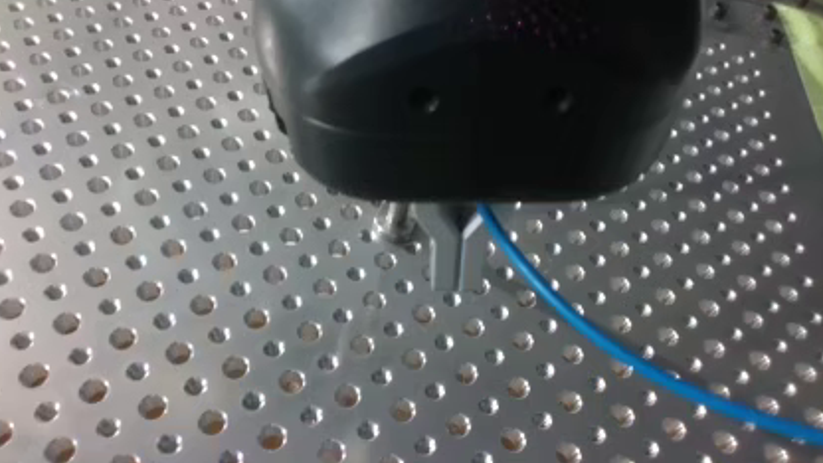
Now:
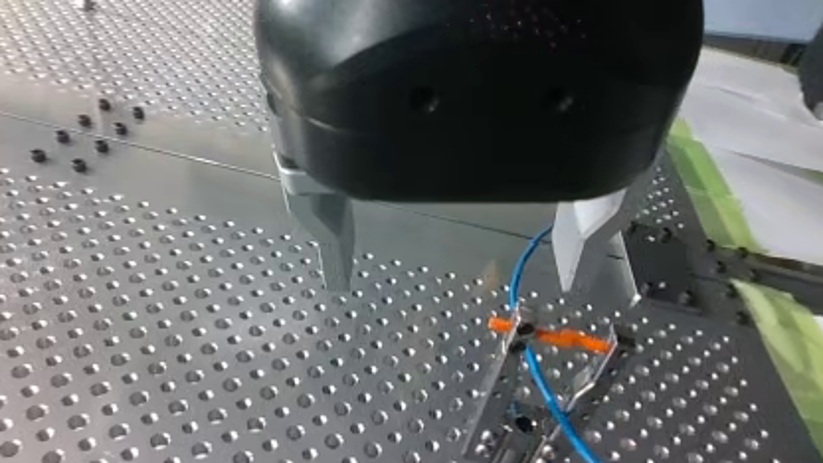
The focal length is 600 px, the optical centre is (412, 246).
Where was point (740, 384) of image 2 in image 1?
[758, 97]
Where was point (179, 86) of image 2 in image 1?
out of view
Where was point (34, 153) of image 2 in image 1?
out of view
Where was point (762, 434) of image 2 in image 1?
[771, 139]
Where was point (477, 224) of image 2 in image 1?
out of view
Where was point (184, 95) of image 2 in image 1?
out of view
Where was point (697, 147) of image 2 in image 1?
out of view
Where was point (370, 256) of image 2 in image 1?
out of view
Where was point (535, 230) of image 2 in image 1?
out of view
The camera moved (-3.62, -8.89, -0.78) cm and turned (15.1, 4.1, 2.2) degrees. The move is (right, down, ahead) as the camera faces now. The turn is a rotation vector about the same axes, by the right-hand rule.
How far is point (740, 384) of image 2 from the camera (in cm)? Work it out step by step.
In image 1: (758, 97)
Lens distortion: small
With the camera's turn undone = (758, 97) rotated by (-15.1, -4.1, -2.2) degrees = (691, 249)
Disparity in y = 249 − 384 = -135 px
Pixels from centre = 249 − 246 = 3 px
Depth = (focal length × move down − pixels from centre × move ahead) / disparity = (600 × (-8.89) − 3 × (-0.78)) / (-135) = (-5334 − (-2.34)) / (-135) = -5331.66 / (-135) = 39.5 cm
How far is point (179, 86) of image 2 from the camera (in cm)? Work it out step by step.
In image 1: out of view, so can't triangulate
Depth by eye ≈ 56.1 cm
